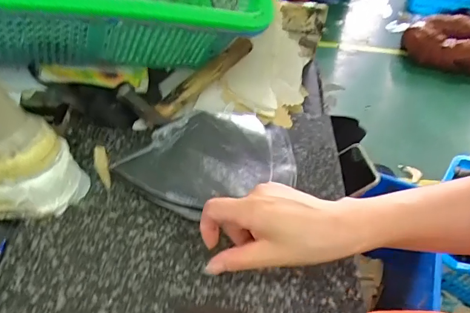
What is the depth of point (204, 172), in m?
0.413
